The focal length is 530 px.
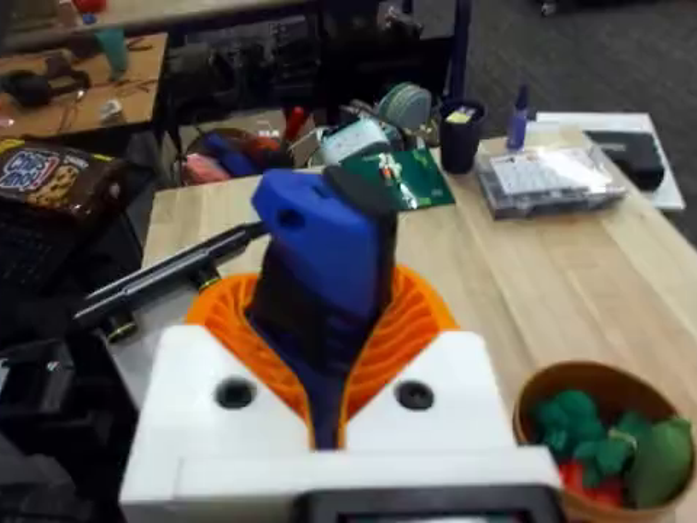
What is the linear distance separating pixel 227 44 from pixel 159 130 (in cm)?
187.2

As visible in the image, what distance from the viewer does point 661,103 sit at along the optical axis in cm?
262.6

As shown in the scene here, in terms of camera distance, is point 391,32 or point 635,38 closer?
point 391,32

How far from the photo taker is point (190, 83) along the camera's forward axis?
8.965 ft

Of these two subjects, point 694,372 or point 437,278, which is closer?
point 694,372

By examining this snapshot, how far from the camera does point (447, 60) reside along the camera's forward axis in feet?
8.02

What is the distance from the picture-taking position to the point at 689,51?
3.00 metres

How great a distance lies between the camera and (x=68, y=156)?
944mm

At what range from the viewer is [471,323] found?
26.76 inches

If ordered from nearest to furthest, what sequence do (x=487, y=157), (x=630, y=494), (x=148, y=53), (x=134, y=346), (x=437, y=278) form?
(x=134, y=346) < (x=630, y=494) < (x=437, y=278) < (x=487, y=157) < (x=148, y=53)

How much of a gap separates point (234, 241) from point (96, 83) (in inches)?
58.45

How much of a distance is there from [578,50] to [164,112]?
2.59 meters

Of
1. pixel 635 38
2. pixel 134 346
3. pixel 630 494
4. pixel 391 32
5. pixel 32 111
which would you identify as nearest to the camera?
pixel 134 346

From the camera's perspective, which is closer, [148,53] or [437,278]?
[437,278]

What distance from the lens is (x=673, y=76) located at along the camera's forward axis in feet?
9.26

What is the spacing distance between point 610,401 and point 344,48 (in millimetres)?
2197

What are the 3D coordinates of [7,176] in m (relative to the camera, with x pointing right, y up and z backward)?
(-0.628, 0.157, -0.934)

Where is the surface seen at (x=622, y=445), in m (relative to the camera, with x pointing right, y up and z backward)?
(0.227, -0.153, -0.462)

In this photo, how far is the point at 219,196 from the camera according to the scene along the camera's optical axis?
3.007 feet

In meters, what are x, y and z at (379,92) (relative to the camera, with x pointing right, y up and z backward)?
(0.144, 0.798, -2.506)

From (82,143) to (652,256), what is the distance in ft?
4.35

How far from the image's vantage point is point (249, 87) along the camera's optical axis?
2.88 m

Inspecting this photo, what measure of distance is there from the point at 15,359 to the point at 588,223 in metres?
0.75
